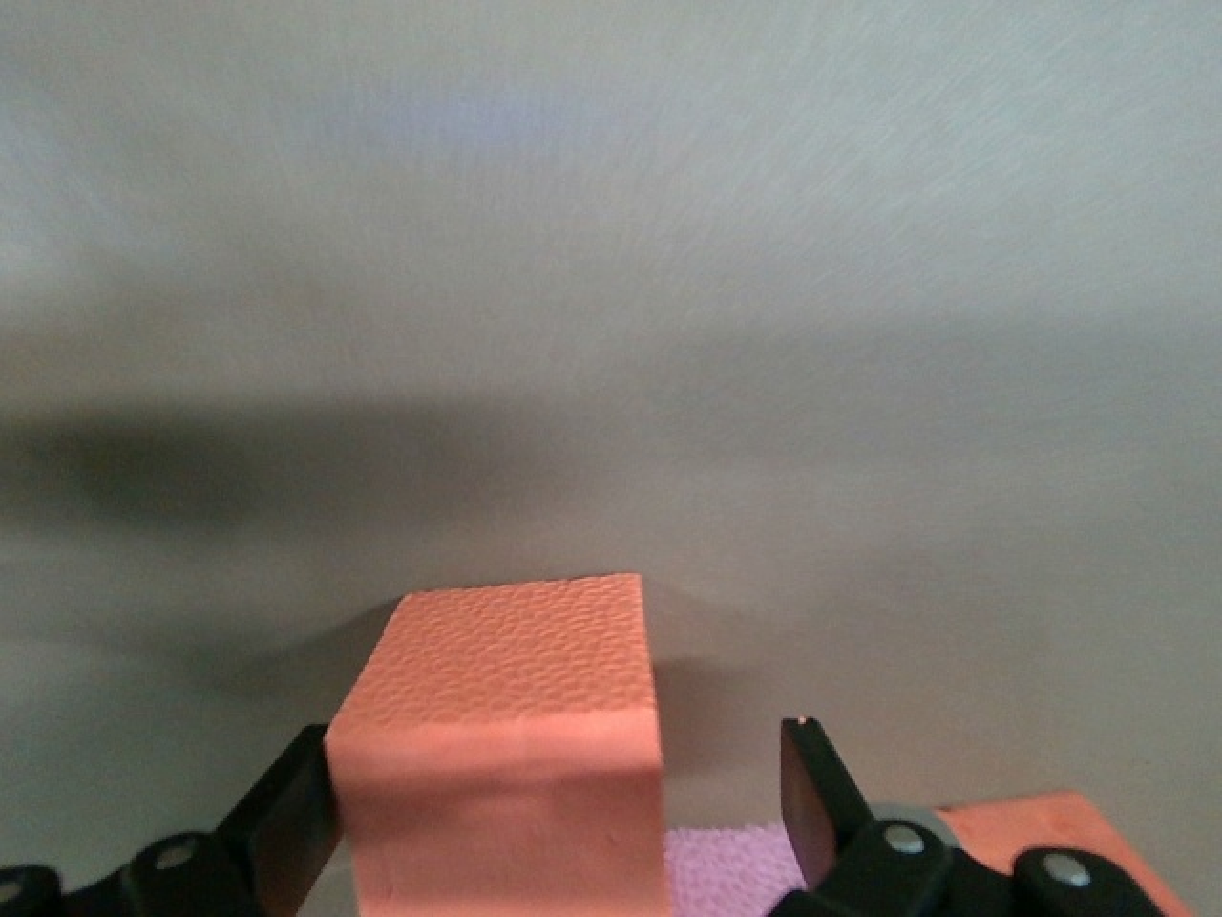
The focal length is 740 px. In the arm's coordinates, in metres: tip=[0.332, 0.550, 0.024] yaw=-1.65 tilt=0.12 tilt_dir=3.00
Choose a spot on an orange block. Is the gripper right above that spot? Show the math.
Orange block: pixel (493, 749)
Spot straight below the gripper: (566, 730)
Offset right in the image ~ -0.010 m
Offset up in the image ~ 0.017 m, ignoring height (the point only appears below the landing spot because of the viewpoint)
Image right, in the arm's axes = (cos(yaw), sin(yaw)) = (cos(-1.65), sin(-1.65)) = (-0.079, -0.997)
Image up, in the arm's axes = (-sin(yaw), cos(yaw)) = (0.997, -0.079)
Move = offset right * image right + offset up * image up = -0.010 * (-0.079, -0.997) + 0.017 * (0.997, -0.079) = (0.018, 0.009) m
Target = tip + move = (0.332, 0.550) + (0.018, 0.009) = (0.350, 0.559) m
Length of the move = sqrt(0.018**2 + 0.009**2) = 0.02012 m
Lined up (within 0.02 m)? 0.02012 >= 0.02, so no
